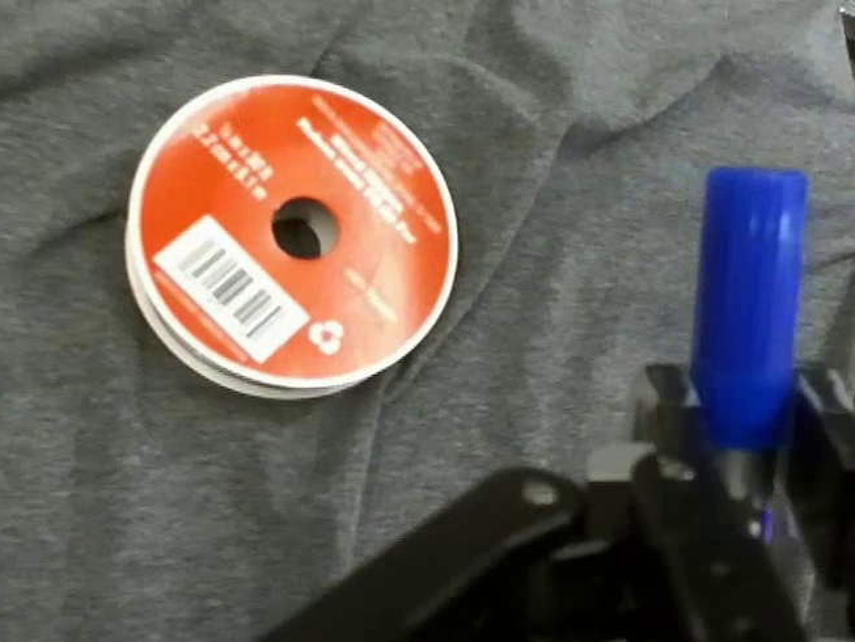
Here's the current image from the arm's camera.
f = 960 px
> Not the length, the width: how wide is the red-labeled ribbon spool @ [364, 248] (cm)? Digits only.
10
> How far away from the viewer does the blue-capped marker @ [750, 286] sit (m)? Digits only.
0.16
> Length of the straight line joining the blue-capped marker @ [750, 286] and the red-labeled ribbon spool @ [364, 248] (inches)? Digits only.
7
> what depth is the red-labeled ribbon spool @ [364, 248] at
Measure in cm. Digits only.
31
